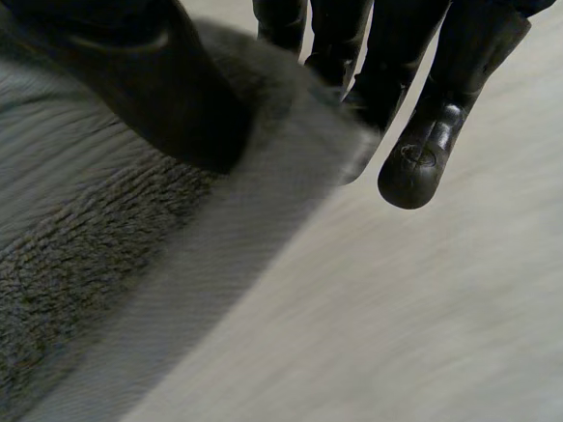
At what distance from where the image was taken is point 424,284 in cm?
54.5

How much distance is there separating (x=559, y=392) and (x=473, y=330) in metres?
0.138

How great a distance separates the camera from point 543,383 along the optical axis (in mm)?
514

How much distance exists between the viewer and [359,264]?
55.4cm

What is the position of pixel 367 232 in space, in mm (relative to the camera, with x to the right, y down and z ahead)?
(127, 31, 562)

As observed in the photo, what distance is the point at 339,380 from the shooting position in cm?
52.8

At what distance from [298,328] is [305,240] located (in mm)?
126

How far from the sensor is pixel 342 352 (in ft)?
1.752

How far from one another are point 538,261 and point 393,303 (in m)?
0.219

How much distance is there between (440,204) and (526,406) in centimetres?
29.9

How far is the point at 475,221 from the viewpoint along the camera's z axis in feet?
1.814

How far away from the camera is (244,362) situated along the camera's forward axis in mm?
532

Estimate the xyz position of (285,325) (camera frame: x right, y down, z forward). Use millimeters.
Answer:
(6, 164, 542)

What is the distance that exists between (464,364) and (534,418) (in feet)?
0.373

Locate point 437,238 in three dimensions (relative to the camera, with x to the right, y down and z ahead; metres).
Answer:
(0.230, 0.040, 0.553)

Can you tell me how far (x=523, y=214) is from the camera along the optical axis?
55.0cm

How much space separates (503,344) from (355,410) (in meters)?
0.227

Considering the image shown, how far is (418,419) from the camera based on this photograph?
1.690ft
